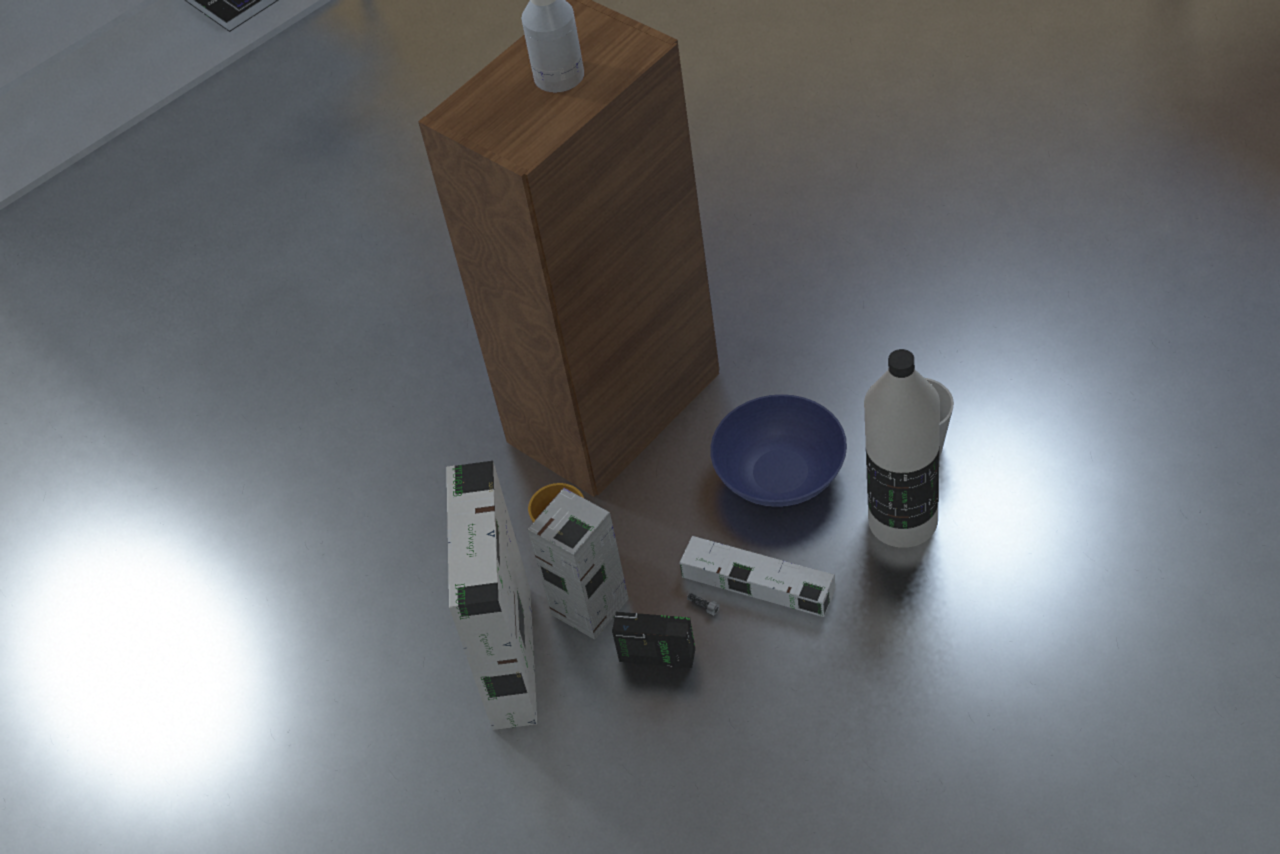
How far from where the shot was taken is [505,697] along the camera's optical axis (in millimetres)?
2198

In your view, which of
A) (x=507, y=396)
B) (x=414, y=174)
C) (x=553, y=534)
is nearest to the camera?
(x=553, y=534)

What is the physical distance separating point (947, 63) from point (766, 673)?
43.98 inches

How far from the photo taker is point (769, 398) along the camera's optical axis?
2456 millimetres

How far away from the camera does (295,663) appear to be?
2346 mm

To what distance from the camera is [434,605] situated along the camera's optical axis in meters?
2.376

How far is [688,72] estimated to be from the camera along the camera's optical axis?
9.697 feet

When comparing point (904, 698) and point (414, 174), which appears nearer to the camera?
point (904, 698)

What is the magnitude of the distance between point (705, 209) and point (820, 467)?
0.516 meters

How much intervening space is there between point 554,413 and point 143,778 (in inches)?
26.25

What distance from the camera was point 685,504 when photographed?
2430mm

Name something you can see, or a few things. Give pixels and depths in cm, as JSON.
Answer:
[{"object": "bottle", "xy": [902, 454], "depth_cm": 220.2}]

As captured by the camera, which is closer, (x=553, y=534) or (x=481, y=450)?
(x=553, y=534)

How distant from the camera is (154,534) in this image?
250.0 cm

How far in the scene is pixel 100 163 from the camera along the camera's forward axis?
2982 mm

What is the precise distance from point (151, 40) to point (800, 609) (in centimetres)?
157.6

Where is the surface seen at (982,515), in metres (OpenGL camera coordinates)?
(0.431, -0.111, -2.366)

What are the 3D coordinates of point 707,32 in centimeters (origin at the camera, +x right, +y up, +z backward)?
(10.8, 63.2, -301.1)
